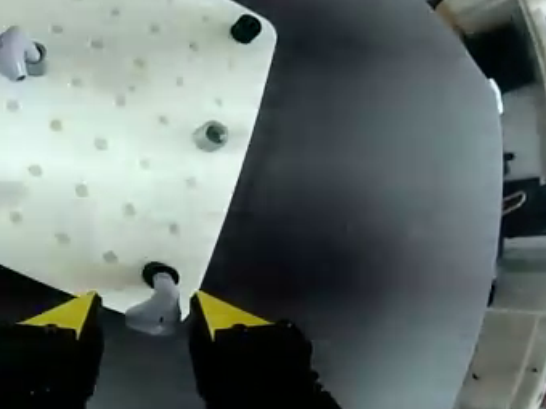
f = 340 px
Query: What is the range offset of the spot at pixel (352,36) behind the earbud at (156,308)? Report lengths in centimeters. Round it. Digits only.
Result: 12
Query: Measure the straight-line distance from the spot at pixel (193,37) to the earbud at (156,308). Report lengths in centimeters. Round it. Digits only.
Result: 12
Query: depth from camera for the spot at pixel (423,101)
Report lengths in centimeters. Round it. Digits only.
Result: 26
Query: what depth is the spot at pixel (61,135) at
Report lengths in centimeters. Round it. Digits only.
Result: 11
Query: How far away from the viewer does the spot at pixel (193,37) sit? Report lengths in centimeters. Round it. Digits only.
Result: 14
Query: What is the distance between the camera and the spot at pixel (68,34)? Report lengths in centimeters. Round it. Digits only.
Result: 11
